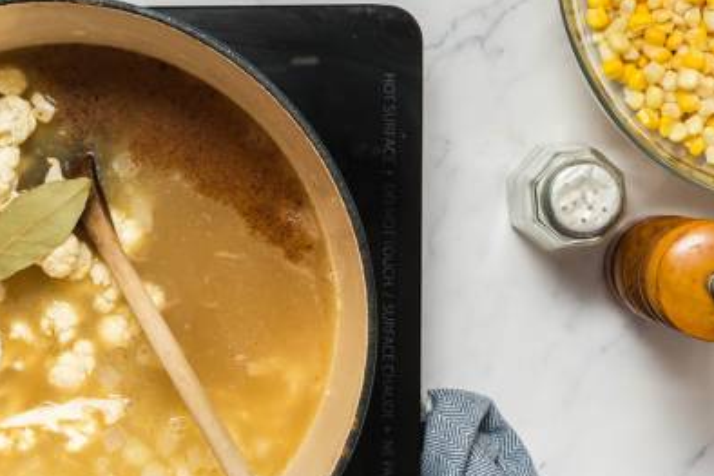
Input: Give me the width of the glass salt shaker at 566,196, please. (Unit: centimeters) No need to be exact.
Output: 5
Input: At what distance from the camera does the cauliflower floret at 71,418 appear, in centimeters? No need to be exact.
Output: 78
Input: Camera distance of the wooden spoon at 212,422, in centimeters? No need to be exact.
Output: 75
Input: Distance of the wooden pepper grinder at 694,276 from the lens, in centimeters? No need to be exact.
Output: 76
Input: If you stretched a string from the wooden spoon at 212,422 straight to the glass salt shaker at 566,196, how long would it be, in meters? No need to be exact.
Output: 0.20
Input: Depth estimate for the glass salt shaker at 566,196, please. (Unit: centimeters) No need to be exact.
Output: 81
